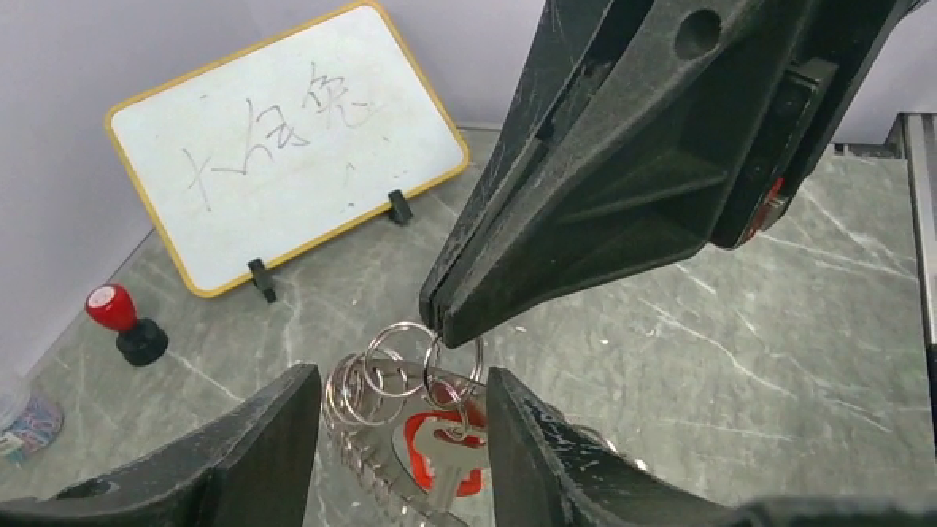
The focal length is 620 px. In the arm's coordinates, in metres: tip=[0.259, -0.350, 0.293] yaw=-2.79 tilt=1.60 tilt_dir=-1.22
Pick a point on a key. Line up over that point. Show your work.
Key: at (451, 456)
Where the gripper would land: (439, 407)
Error right in the picture ≈ 0.001 m
Error up in the picture ≈ -0.004 m
Picture right, in the arm's axes = (cos(yaw), sin(yaw)) = (cos(-2.79), sin(-2.79)) = (-0.939, -0.344)
Picture up, in the arm's axes = (-sin(yaw), cos(yaw)) = (0.344, -0.939)
Move = error right × picture right + error up × picture up = 0.001 × (-0.939, -0.344) + (-0.004) × (0.344, -0.939) = (-0.002, 0.003) m
New position = tip + move = (0.259, -0.350) + (-0.002, 0.003) = (0.257, -0.347) m
Length of the move = √((-0.002)² + 0.003²) = 0.004 m
Lined up to begin with (within 0.02 m)? 0.004 < 0.02, so yes
